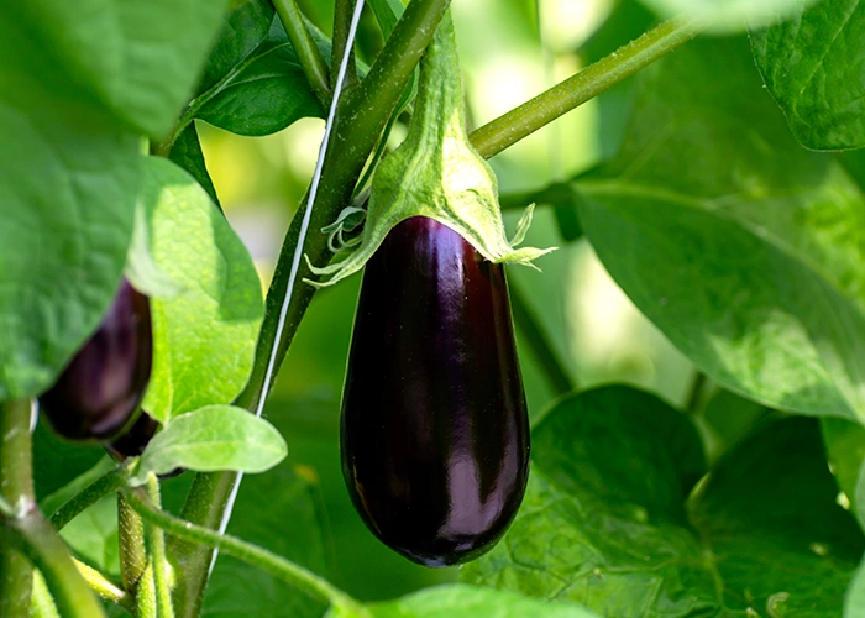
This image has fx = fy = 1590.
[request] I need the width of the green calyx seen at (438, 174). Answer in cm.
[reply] 7.3 centimeters
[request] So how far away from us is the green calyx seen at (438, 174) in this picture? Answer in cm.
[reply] 71.9 centimeters
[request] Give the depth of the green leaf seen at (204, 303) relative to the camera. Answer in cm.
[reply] 64.1 centimeters
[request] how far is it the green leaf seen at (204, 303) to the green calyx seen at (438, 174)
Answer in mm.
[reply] 136 millimeters
